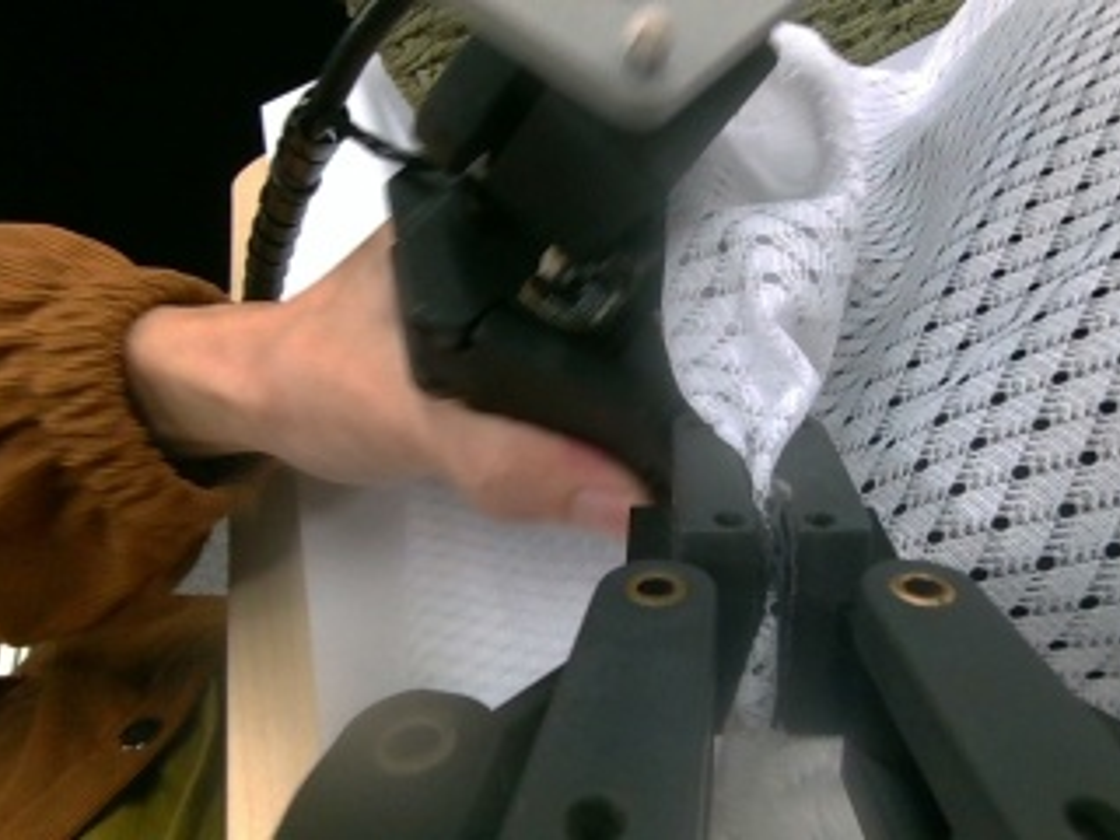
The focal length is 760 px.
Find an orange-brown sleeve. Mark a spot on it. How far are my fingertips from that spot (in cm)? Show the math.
Where the fingertips would meet: at (734, 463), depth ≈ 11.2 cm
Orange-brown sleeve: at (75, 519), depth ≈ 20.4 cm
Forward = object depth − fingertip depth = 20.4 − 11.2 = 9.2 cm
Right of the fingertips ≈ -17.1 cm
Down from the fingertips ≈ 2.1 cm
Straight-line distance = √(forward² + right² + down²) = √(9.2² + (-17.1)² + 2.1²) = 19.5 cm
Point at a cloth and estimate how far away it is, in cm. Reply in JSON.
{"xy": [1044, 253], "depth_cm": 14.1}
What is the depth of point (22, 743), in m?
0.312
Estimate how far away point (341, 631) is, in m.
0.218
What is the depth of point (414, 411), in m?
0.152
